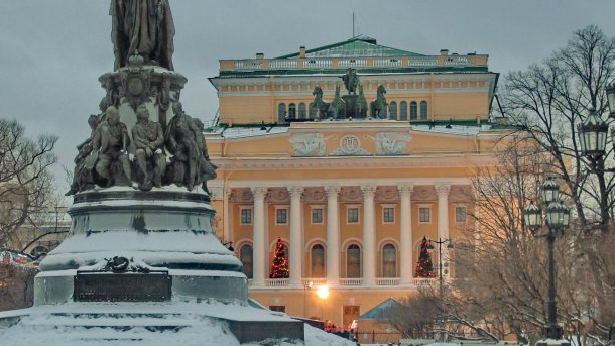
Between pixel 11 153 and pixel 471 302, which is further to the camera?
pixel 11 153

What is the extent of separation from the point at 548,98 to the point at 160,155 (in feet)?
69.7

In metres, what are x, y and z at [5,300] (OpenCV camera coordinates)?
(-12.88, 5.42, 59.20)

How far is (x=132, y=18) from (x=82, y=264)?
556 centimetres

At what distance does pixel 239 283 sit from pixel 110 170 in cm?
353

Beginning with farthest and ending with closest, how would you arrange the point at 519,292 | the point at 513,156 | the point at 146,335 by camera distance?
the point at 513,156 → the point at 519,292 → the point at 146,335

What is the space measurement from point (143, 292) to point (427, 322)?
104ft

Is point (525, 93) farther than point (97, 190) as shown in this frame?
Yes

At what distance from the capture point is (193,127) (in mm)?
29369

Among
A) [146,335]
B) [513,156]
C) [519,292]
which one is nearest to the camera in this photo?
[146,335]

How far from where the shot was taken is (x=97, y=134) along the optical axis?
2880cm

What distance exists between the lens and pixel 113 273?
26.7 metres

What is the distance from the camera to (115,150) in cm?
2868

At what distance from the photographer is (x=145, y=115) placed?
28.6 metres

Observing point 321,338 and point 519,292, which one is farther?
point 519,292

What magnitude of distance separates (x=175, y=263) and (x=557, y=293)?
15.8m

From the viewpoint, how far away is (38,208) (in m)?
61.6

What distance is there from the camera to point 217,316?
25769mm

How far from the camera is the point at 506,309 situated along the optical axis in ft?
143

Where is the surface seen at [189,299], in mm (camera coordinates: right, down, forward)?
(-2317, 2465, 27207)

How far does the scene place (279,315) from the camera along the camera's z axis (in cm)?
2831

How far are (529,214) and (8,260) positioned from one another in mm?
25543

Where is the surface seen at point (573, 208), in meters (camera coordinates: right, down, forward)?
(9.22, 1.22, 48.49)
